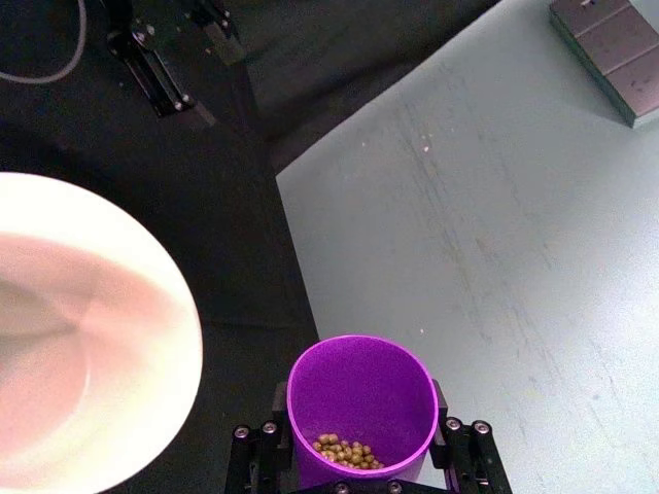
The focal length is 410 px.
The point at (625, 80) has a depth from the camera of 24.1 in.
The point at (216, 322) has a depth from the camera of 14.1 in.
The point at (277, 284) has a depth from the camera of 18.0 in.
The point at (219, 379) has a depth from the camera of 13.3 in.
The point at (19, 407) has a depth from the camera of 7.6 in.
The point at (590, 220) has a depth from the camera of 24.4 in.
